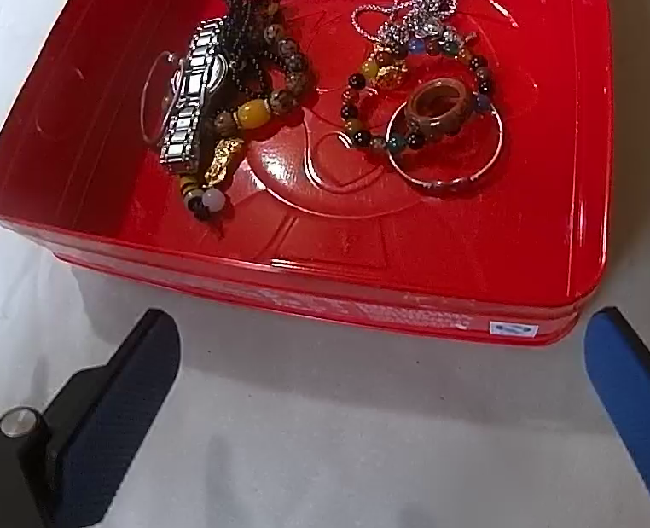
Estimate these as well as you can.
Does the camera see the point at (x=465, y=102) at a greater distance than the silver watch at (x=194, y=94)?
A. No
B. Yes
A.

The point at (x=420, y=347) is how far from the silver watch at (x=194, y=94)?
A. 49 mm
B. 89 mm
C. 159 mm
C.

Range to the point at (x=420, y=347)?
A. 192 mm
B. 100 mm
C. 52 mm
A.

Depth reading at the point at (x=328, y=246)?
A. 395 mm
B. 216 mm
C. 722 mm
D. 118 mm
B.

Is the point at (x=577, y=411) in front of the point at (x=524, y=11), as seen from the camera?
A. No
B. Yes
B.

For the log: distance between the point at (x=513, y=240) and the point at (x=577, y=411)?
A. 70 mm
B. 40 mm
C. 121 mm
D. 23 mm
A.

